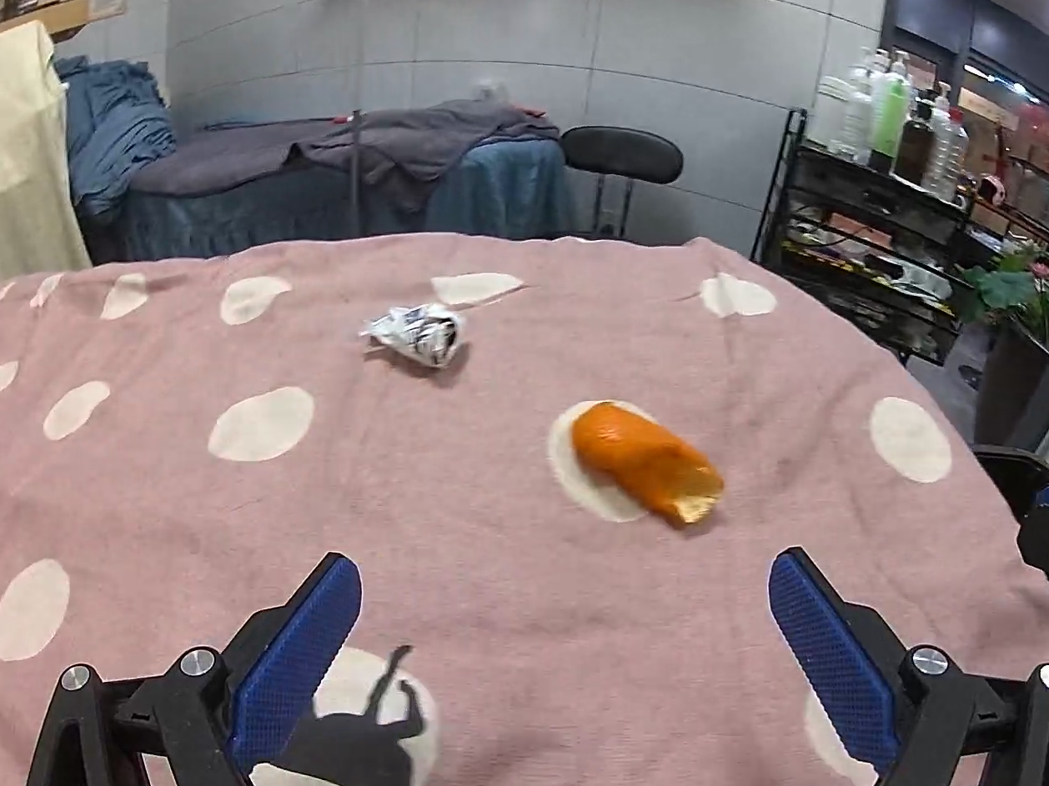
### If the frame were rotated by two half-turns, where would the crumpled white wrapper sit relative to the orange peel, left or right?
left

### If the crumpled white wrapper rolls and bumps the orange peel, does the orange peel get pushed right or left as the camera sees it?
right

### With y growing downward, would a filter keeping objects whose y is greater than the y of the crumpled white wrapper keep the orange peel?
yes

